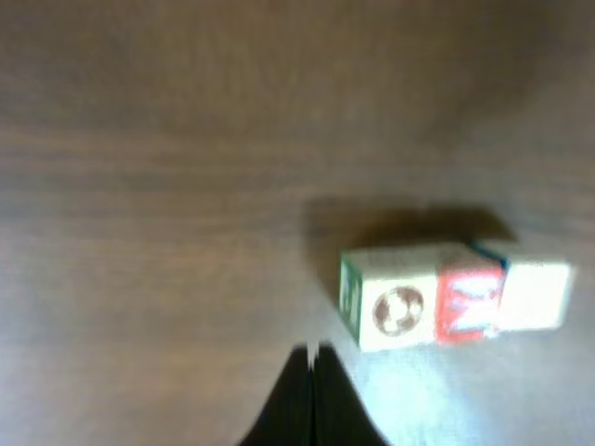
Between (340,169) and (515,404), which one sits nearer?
(340,169)

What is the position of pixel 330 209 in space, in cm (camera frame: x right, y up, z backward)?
(1.4, 0.6, -17.1)

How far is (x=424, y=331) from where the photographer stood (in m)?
0.162

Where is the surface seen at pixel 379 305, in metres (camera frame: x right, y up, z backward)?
(0.032, -0.032, -0.154)

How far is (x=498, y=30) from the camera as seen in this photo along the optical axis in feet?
0.532

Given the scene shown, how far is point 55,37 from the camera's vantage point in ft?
0.449

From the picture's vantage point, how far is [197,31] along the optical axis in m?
0.144

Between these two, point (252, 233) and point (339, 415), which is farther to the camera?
point (252, 233)

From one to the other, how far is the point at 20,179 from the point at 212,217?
0.068 m

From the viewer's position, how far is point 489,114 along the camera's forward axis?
0.172 meters

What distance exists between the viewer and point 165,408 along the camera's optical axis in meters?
0.183

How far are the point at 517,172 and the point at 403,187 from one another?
58mm

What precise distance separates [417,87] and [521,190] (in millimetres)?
73

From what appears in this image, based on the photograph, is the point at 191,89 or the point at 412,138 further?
the point at 412,138

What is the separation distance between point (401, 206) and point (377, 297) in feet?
0.150

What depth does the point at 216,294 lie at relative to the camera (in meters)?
0.172

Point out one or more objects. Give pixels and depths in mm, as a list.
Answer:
- faint letter [538,297]: 168 mm
- red letter [467,305]: 161 mm

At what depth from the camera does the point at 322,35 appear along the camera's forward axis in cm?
15.1
